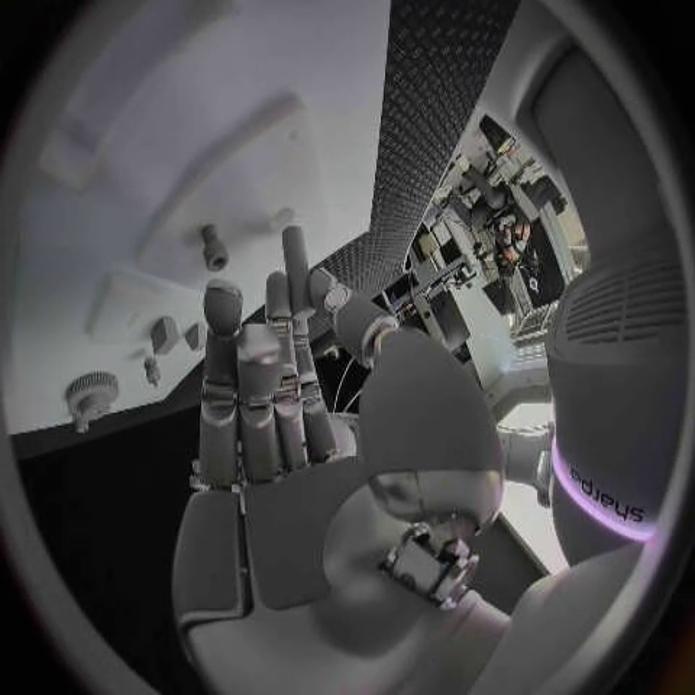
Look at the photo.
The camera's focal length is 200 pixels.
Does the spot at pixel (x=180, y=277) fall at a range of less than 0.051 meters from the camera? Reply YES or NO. NO
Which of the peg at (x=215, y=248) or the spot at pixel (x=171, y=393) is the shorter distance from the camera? The peg at (x=215, y=248)
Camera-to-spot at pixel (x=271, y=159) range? 0.081 meters
